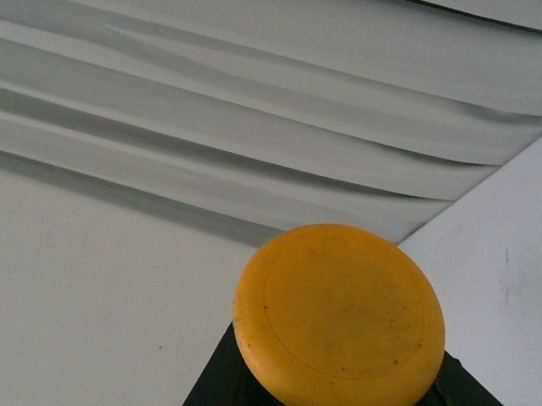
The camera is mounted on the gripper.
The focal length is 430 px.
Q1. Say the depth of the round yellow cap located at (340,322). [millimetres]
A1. Roughly 68 mm.

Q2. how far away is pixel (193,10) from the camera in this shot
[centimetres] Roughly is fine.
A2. Pixel (193,10) sits about 41 cm away.

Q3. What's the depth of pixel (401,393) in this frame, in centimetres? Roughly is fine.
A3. Somewhere near 6 cm.

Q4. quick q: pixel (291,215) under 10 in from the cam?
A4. No.

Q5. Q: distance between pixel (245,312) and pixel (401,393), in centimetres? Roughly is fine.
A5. I'd say 3 cm.

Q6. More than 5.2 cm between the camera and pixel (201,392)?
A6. Yes.

